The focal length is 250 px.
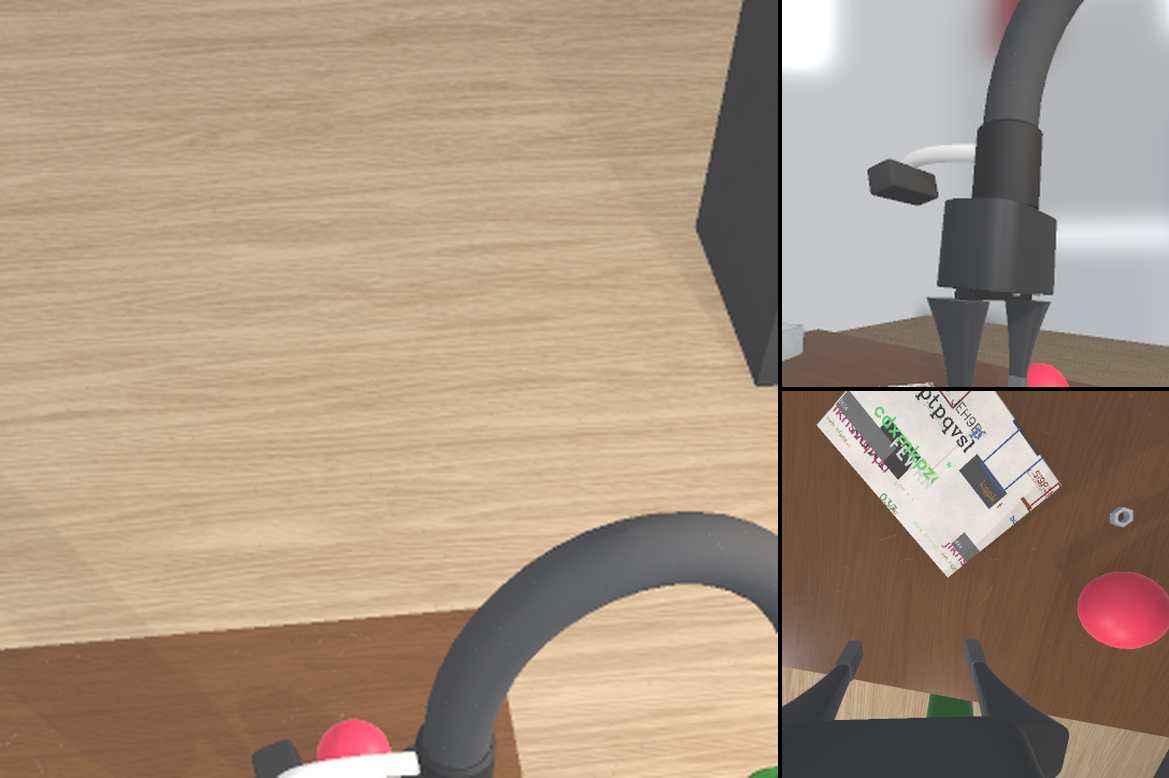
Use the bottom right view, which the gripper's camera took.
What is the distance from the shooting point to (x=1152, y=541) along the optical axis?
22.0 cm

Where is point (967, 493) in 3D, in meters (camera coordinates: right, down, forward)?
(-0.006, -0.057, 0.157)

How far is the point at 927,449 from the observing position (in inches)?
5.85

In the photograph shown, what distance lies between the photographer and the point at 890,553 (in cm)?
20.6

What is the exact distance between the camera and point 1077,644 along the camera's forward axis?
0.793ft

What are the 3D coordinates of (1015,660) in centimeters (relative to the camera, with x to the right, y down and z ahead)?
(3.6, 7.1, 24.2)

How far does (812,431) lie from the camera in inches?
6.92

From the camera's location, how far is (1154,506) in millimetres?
213

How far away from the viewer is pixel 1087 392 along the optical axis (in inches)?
7.39

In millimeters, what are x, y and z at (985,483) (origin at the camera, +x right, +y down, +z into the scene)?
(5, -63, 157)

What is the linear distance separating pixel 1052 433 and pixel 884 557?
0.528 feet

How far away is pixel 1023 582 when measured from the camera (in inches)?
8.73

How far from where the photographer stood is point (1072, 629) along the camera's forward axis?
237 mm
